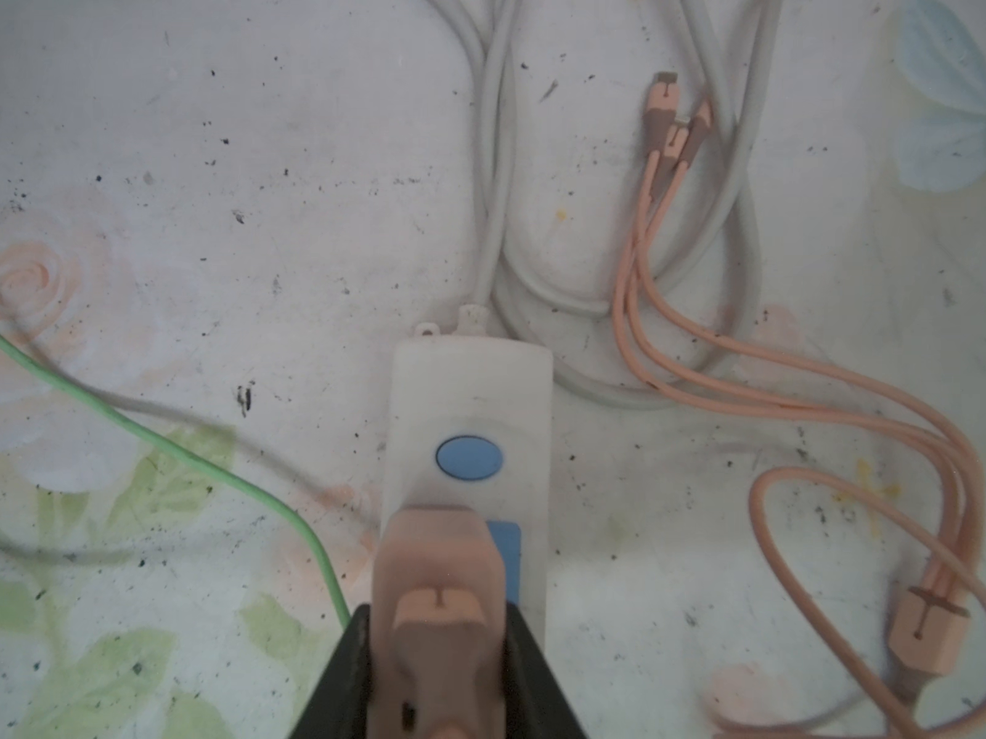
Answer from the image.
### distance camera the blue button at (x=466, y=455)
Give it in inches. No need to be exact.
It's 5 inches away.

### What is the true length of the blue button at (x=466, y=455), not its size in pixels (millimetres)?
Around 20 millimetres long.

